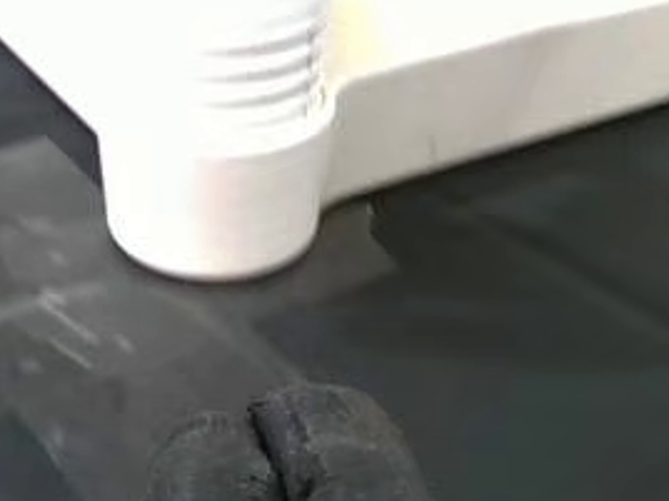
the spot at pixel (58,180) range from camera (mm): 266
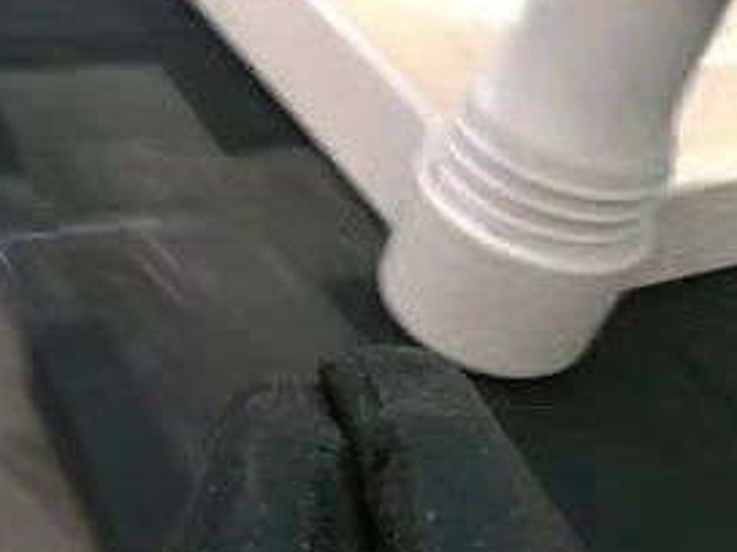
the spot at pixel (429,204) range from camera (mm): 245
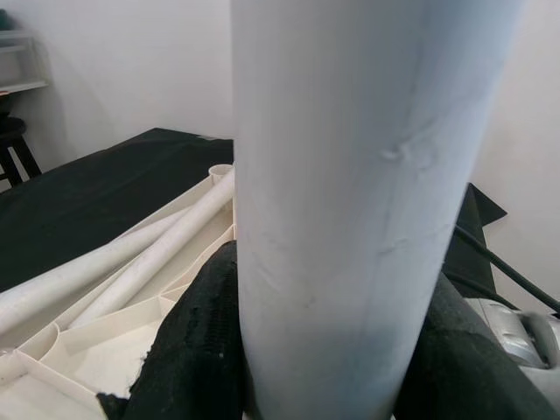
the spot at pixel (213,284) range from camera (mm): 70
